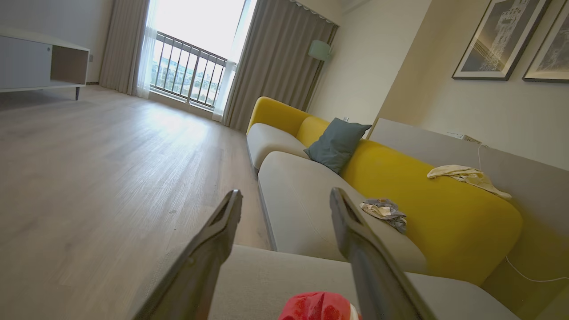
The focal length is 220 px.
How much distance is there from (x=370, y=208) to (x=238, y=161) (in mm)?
1374

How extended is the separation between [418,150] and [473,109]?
1.744ft

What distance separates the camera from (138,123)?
203.9 cm

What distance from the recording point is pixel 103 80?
9.040 feet

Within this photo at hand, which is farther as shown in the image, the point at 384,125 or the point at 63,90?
the point at 63,90

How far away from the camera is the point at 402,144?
4.915ft

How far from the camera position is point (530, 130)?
1134 millimetres

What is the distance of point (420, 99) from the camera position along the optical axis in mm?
1869

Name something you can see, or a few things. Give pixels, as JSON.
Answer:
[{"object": "clothing", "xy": [318, 307]}]

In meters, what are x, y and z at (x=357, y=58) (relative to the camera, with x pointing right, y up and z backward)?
(0.840, 1.169, -2.524)

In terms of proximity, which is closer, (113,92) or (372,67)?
(372,67)

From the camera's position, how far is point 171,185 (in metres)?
1.294

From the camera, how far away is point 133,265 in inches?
29.31

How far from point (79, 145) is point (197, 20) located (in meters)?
2.484

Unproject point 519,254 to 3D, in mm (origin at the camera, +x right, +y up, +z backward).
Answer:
(906, -365, -806)

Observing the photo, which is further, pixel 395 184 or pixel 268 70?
pixel 268 70

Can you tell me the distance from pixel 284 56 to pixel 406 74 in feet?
6.221

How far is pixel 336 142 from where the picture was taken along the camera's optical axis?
1.620 metres
